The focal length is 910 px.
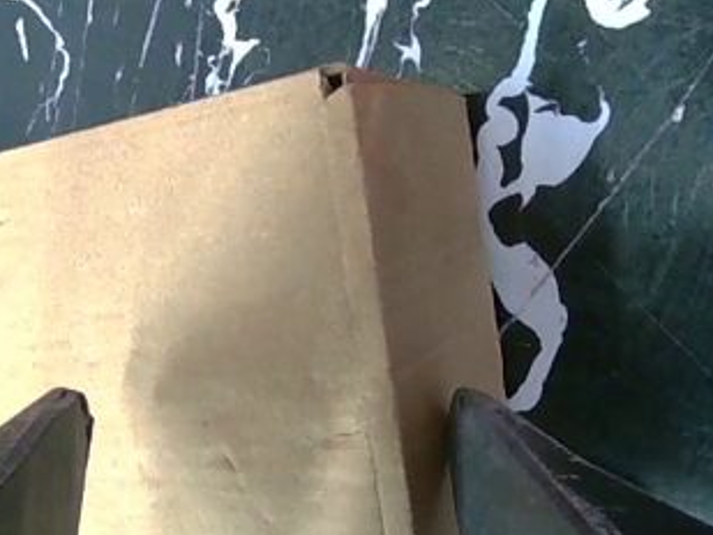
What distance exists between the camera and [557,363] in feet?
0.585

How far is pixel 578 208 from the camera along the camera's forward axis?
0.174 m

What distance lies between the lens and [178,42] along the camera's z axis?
0.211 metres

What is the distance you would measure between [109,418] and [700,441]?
0.353ft

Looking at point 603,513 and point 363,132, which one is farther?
point 363,132

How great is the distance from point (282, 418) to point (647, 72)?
89 millimetres

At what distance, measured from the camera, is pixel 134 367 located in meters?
0.158

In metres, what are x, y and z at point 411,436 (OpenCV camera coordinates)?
(0.008, 0.026, 0.139)

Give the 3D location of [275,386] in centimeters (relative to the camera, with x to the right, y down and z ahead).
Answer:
(-1.3, 1.9, 14.4)

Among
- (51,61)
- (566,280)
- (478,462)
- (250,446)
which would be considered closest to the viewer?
(478,462)

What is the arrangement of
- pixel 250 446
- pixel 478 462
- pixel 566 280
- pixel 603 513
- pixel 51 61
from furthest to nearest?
pixel 51 61 → pixel 566 280 → pixel 250 446 → pixel 478 462 → pixel 603 513

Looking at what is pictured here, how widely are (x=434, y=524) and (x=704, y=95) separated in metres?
0.087

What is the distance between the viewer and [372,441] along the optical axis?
13.7cm

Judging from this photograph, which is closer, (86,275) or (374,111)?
(374,111)

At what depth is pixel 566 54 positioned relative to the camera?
0.172 m

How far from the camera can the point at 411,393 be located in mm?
141

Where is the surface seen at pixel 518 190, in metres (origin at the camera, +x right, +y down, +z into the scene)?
(0.031, -0.015, 0.178)

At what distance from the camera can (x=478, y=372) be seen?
0.547 feet

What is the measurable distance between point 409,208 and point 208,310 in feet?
0.121

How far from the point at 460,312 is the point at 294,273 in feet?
0.121

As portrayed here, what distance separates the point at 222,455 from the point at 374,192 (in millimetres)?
52

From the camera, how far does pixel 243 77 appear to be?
0.669ft

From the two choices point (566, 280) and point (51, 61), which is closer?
point (566, 280)
